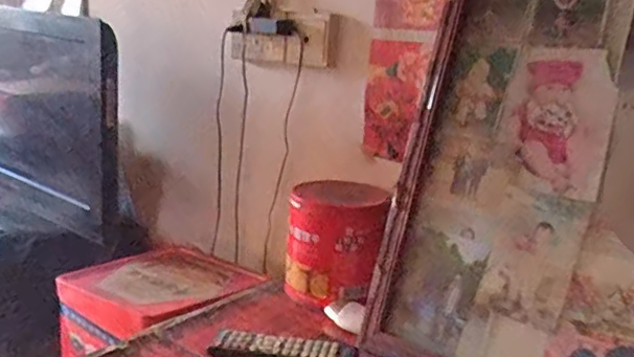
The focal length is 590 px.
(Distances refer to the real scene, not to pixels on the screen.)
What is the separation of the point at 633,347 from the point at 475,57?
0.383 metres

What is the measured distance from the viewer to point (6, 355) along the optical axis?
3.607 feet

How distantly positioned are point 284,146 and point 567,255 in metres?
0.542

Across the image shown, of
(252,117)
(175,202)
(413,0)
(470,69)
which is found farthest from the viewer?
(175,202)

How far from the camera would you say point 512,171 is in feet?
2.342

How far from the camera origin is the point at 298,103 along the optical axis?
3.332 feet

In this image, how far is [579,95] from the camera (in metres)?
0.690

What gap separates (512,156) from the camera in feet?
2.346

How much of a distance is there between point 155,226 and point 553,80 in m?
0.941

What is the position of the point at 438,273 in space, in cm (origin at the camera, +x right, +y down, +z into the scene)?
(15.2, 11.9, 73.3)

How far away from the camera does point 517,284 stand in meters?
0.686

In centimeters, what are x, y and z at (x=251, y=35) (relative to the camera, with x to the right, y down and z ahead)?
(-11.3, -24.8, 101.6)

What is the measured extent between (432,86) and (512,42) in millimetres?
110

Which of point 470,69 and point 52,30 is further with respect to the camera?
point 52,30

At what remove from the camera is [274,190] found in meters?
1.094

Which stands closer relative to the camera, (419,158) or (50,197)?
(419,158)

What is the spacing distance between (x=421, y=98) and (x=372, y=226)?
18.9 centimetres

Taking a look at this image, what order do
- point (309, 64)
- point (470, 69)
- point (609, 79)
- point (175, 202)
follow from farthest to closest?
point (175, 202)
point (309, 64)
point (470, 69)
point (609, 79)

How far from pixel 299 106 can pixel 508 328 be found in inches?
20.31

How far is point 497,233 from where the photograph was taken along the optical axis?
2.326 feet

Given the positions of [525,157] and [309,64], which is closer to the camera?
[525,157]

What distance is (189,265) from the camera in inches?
41.27

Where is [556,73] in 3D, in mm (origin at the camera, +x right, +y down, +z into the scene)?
(288, -126, 712)
